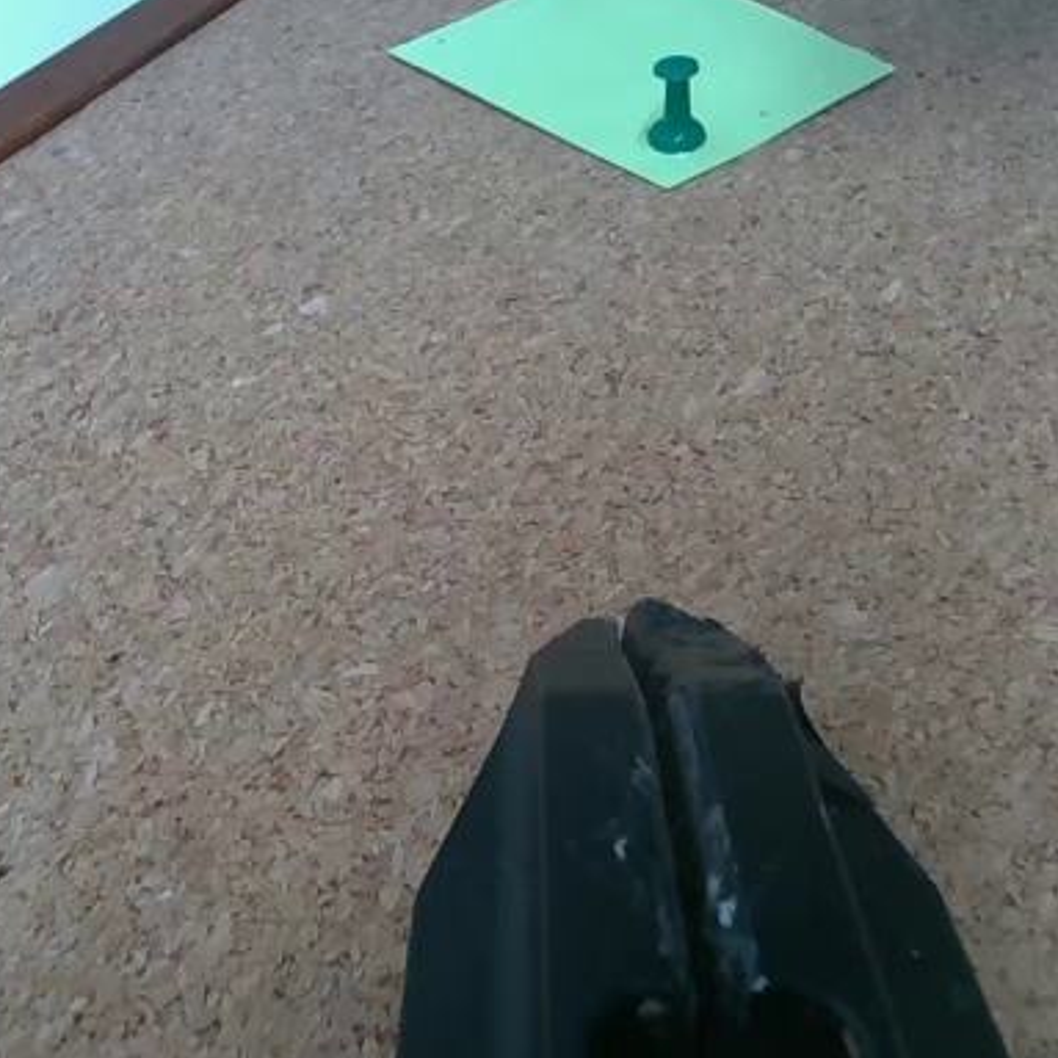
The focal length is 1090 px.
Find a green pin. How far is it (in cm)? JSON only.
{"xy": [678, 136], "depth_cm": 16.5}
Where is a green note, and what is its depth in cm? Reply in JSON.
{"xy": [567, 53], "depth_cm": 18.9}
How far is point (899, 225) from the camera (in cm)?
14.8
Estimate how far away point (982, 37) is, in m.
0.180
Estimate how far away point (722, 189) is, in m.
0.158
